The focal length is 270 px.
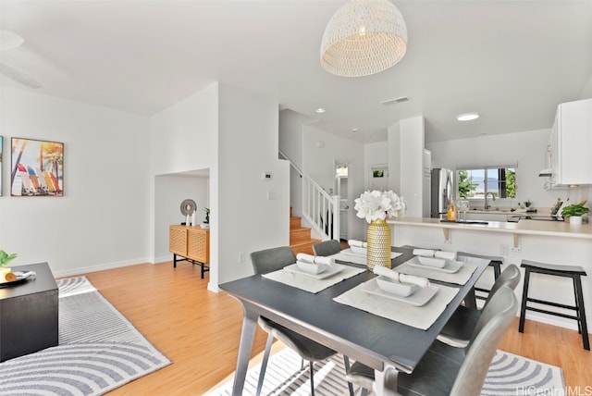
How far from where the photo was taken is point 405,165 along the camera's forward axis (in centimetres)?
503

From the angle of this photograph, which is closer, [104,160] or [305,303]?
[305,303]

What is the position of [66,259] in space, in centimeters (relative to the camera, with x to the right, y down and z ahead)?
(-350, 94, 414)

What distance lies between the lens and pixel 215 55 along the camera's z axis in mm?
2803

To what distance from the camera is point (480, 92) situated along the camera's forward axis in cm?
370

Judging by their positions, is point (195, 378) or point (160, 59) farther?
point (160, 59)

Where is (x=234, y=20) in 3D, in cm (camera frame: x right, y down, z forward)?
(-51, -146, 225)

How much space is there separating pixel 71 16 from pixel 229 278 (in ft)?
10.00

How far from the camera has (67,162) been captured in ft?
13.7

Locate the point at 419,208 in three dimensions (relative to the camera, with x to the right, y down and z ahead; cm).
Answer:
(219, 19, 484)

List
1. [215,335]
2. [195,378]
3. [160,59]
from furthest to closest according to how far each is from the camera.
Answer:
[160,59] → [215,335] → [195,378]

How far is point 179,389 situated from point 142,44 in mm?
2925

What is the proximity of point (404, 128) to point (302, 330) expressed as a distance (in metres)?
4.75

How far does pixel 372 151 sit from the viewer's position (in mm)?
7316

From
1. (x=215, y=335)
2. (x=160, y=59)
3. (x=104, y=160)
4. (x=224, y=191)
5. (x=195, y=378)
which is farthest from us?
(x=104, y=160)

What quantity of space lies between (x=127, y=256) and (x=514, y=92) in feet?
21.4

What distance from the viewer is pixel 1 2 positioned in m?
2.06

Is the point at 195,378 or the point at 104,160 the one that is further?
the point at 104,160

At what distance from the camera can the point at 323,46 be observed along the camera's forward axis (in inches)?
59.2

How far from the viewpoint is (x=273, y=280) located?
5.12 feet

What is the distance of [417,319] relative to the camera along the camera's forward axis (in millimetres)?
1066

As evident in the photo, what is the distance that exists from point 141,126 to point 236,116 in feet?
7.70

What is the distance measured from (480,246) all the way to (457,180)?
4183mm
